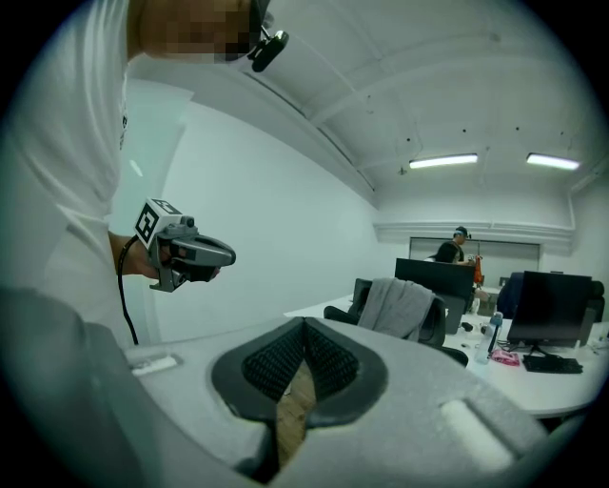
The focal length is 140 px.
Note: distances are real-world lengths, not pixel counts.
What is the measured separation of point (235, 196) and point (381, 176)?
163.79 inches

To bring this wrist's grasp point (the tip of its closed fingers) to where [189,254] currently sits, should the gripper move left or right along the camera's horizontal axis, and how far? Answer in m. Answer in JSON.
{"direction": "left", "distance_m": 0.194}

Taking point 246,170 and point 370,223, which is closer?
point 246,170

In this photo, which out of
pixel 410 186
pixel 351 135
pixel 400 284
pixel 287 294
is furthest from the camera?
pixel 410 186

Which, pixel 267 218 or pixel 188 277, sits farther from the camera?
pixel 267 218

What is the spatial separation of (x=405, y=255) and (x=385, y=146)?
3.032 meters

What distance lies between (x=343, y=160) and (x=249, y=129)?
2.303m

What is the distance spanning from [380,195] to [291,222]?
3.706 meters

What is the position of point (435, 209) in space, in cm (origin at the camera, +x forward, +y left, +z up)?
(298.0, -345.3, 98.9)

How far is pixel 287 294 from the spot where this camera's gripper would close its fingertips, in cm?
194.4

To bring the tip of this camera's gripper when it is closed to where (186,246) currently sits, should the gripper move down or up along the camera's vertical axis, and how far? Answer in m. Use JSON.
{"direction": "up", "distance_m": 0.053}

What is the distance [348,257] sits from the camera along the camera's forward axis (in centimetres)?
295.9

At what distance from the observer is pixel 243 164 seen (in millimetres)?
1443

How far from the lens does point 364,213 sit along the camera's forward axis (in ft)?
11.419

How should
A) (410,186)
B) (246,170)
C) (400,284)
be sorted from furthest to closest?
(410,186), (246,170), (400,284)

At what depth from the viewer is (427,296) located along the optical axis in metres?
0.294

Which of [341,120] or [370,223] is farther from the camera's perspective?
[370,223]

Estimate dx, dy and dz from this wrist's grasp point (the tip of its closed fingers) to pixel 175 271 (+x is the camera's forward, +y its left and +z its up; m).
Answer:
(0.113, 0.245, 0.005)

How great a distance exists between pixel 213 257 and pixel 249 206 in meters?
1.469

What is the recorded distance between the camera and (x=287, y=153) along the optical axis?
1.851 m

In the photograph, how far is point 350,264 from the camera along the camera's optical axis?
3.032m

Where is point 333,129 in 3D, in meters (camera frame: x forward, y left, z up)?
(2.492, -0.589, 2.462)

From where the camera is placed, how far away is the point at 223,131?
4.043ft

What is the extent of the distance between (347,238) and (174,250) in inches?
115.91

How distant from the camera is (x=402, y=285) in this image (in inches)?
13.62

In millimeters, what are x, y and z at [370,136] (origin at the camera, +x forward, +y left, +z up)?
(2471, -1392, 2343)

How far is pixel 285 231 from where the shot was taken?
74.17 inches
